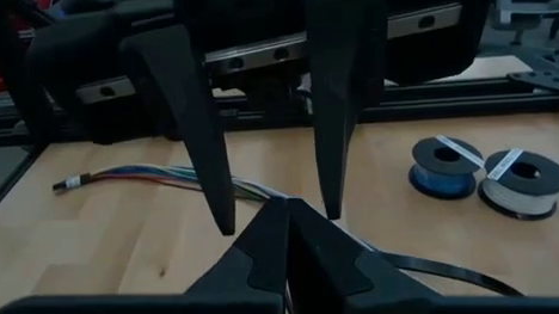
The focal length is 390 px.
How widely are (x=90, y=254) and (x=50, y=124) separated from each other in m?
0.266

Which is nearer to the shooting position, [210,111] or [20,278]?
[210,111]

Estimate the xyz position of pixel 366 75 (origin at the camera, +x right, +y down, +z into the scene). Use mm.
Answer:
(36, -34, 164)

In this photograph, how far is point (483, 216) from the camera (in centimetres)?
39.0

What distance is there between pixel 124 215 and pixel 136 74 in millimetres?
311

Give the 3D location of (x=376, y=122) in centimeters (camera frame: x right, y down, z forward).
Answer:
(13.1, -4.8, 53.6)

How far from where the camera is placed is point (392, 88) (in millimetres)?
572

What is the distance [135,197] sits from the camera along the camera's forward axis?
1.475ft

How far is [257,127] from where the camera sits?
54.4cm

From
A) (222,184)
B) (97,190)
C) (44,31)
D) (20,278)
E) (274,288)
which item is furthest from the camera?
(97,190)

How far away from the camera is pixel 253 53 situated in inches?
6.61

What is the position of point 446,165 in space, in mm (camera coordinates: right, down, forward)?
(167, 8, 402)

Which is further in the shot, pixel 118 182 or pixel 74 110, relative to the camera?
pixel 118 182

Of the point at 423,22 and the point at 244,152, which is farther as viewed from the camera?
the point at 244,152

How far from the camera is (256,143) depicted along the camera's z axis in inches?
20.44

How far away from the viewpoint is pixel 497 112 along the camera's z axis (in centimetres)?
52.5

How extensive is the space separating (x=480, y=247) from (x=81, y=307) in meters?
0.388

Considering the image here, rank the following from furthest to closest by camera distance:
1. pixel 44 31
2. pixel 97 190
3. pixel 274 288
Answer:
pixel 97 190
pixel 44 31
pixel 274 288

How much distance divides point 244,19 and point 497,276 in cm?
30.7

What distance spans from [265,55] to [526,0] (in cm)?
213.3

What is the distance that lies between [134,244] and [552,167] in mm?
418

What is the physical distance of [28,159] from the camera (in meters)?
0.526

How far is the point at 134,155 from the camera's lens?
51.9cm
